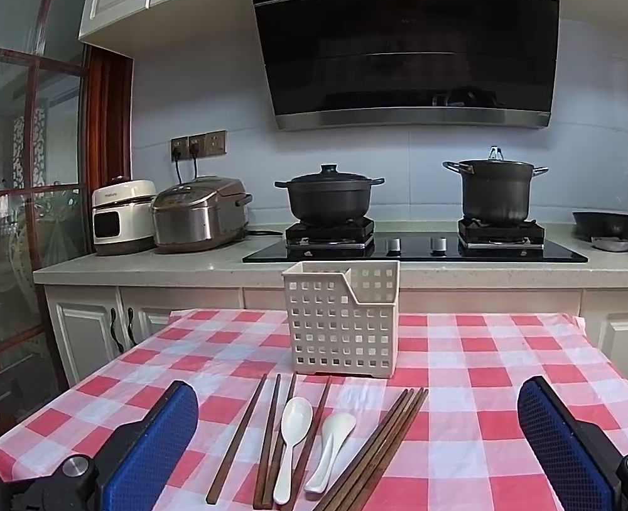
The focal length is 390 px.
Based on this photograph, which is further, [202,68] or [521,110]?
[202,68]

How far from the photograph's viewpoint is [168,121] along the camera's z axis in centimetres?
147.2

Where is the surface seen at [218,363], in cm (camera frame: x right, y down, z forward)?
(-15.4, 16.8, 58.4)

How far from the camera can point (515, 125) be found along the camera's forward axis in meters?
1.080

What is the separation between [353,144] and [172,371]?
1.002m

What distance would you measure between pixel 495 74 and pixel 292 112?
0.659 m

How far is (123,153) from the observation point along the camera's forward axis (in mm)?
1501

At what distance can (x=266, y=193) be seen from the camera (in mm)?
1417

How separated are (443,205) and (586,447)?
4.195ft

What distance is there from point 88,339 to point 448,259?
1037 mm

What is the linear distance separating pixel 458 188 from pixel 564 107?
20.07 inches

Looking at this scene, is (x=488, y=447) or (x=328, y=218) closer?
(x=488, y=447)

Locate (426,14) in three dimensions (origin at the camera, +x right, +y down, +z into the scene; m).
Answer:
(0.300, -0.697, 0.925)

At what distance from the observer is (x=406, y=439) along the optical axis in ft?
1.192

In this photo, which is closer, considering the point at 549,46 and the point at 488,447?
the point at 488,447

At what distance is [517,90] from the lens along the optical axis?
1.003m

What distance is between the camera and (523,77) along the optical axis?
0.969 m

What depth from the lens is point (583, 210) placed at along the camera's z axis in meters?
1.133

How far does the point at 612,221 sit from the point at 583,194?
0.801ft

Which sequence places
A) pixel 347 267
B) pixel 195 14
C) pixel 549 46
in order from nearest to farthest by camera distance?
1. pixel 347 267
2. pixel 549 46
3. pixel 195 14

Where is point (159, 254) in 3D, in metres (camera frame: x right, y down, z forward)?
(-0.481, -0.008, 1.144)

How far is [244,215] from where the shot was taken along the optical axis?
127.4 cm

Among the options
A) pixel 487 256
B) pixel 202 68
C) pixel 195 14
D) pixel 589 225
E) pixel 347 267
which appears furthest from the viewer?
pixel 202 68
